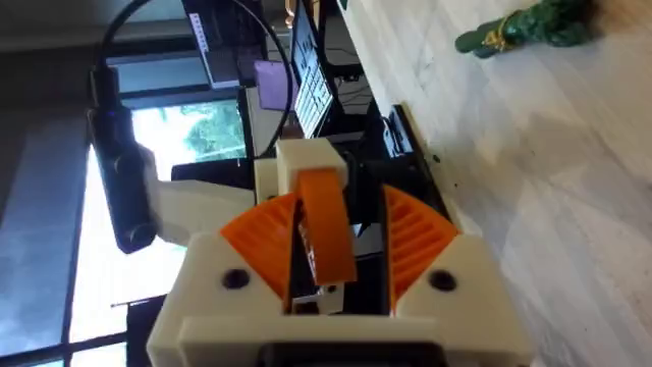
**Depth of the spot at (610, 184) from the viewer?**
Around 0.207 m.

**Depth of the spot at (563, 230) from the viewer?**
Around 0.244 m.

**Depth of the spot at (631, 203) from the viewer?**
Around 0.196 m.

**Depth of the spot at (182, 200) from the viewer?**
Around 0.322 m.

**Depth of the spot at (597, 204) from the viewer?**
Around 0.217 m.

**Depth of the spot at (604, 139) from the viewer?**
Around 0.207 m.

